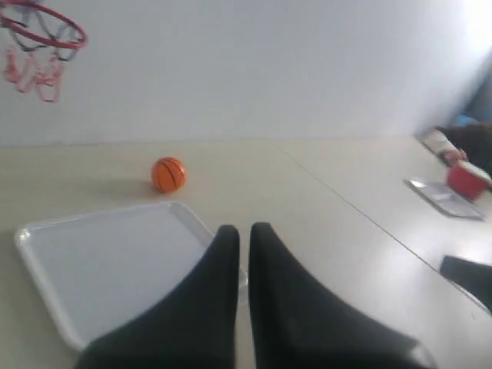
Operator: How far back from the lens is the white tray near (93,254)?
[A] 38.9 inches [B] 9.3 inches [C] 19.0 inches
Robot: C
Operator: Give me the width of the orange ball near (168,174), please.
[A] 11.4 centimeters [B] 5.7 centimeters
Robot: B
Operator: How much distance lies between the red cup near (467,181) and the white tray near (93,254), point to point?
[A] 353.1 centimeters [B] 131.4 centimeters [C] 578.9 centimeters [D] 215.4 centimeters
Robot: B
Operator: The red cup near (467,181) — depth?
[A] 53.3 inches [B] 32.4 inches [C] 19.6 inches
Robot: A
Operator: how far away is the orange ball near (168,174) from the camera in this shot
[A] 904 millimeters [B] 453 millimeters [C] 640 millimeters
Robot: C
